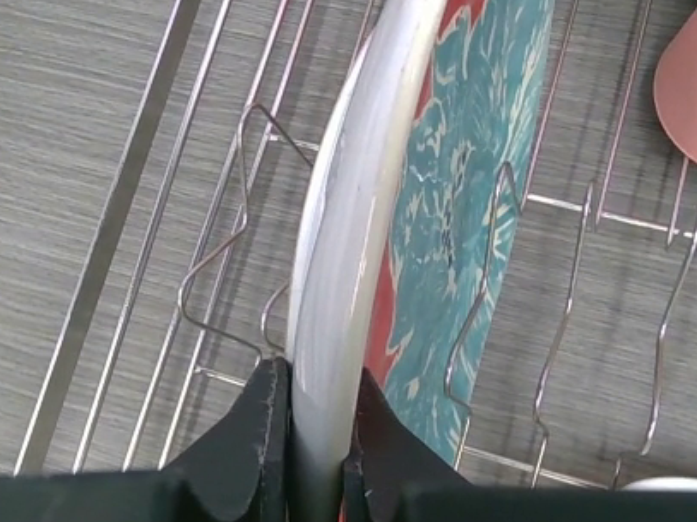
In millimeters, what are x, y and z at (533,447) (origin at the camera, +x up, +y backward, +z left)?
(-81, -287, -80)

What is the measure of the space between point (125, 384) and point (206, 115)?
138mm

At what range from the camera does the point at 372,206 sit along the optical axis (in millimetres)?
97

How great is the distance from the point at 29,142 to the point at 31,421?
0.14 meters

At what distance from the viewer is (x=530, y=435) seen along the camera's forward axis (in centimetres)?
28.9

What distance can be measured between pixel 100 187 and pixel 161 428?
12.5cm

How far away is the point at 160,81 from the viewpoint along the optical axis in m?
0.35

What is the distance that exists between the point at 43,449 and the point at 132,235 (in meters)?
0.11

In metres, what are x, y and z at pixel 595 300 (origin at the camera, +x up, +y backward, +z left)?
(-0.018, -0.299, -0.109)

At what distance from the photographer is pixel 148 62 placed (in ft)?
1.14

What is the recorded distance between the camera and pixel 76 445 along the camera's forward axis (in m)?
0.31

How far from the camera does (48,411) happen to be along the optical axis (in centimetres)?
31.2

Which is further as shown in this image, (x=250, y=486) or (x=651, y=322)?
(x=651, y=322)

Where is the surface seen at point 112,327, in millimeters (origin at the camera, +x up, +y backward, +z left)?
(-32, -318, 114)

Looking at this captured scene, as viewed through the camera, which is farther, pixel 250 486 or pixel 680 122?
pixel 680 122

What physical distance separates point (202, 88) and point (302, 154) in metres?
0.07

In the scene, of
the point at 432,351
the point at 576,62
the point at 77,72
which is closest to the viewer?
the point at 432,351

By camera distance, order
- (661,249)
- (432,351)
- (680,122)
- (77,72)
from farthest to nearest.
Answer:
(77,72) > (661,249) > (680,122) > (432,351)

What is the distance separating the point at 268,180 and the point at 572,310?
0.15 metres

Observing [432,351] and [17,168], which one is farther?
[17,168]

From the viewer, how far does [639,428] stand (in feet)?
0.94

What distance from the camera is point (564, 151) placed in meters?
0.32

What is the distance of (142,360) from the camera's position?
0.31 m
